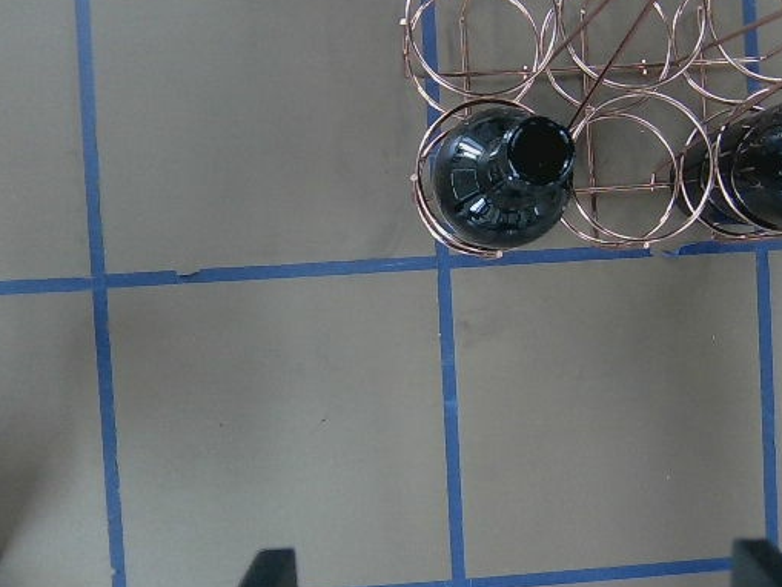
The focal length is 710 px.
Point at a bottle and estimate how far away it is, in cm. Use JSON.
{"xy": [503, 166], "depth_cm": 27.4}
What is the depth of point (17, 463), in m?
0.505
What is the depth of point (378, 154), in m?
0.515
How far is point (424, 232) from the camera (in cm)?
51.8
